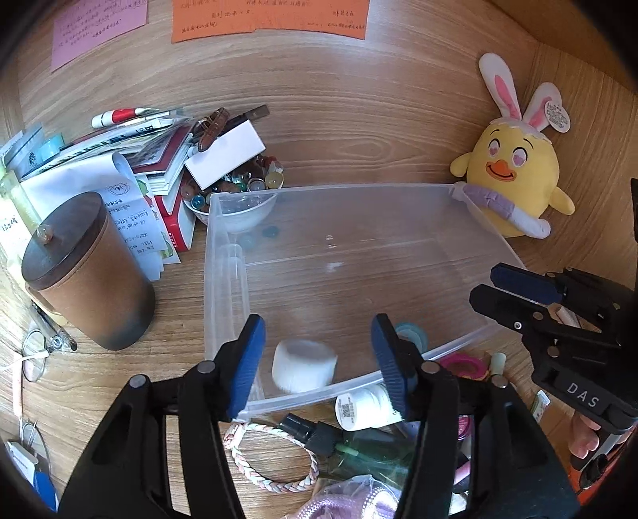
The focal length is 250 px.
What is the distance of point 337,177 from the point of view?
0.329 meters

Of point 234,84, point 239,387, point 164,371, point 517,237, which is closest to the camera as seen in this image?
point 239,387

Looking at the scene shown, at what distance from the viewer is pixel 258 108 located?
0.640 ft

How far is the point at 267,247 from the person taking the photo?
0.248 m

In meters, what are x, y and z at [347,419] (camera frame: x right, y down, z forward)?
(0.016, 0.092, 0.118)

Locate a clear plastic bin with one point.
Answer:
(223, 256)

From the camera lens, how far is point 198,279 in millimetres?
220

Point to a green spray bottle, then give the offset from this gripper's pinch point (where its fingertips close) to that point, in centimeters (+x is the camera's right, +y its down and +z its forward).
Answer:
(359,442), offset (2.4, 7.4, -1.6)

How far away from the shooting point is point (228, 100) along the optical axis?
0.712ft

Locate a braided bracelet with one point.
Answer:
(271, 454)

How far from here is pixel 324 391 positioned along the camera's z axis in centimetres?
10.0

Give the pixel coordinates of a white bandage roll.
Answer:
[304, 364]

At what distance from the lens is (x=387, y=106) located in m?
0.264

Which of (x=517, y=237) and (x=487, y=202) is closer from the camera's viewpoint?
(x=487, y=202)

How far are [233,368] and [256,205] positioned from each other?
159mm

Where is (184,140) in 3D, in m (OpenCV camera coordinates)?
(-0.130, -0.114, 0.191)

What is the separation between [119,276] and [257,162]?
0.185 meters

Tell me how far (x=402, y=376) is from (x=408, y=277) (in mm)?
187

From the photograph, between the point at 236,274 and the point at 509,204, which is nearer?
the point at 236,274

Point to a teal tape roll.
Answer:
[413,333]

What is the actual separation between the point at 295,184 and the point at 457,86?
0.924 ft

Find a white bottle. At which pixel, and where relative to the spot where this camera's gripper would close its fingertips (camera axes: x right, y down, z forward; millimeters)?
(365,405), offset (26, 47, -12)

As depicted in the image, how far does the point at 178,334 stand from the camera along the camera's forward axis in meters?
0.181
